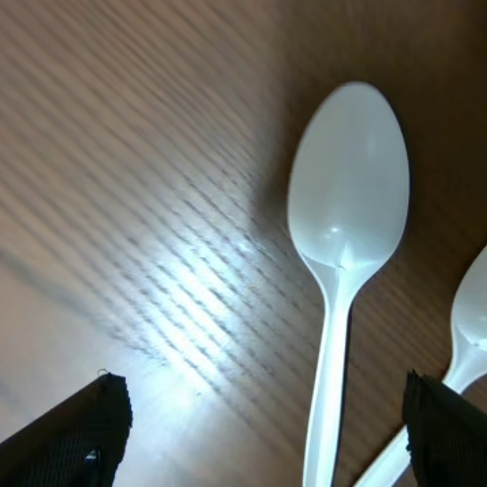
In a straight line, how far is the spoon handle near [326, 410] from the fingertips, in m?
About 0.078 m.
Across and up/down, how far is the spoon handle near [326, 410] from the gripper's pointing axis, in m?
0.025 m to the right / 0.055 m down.
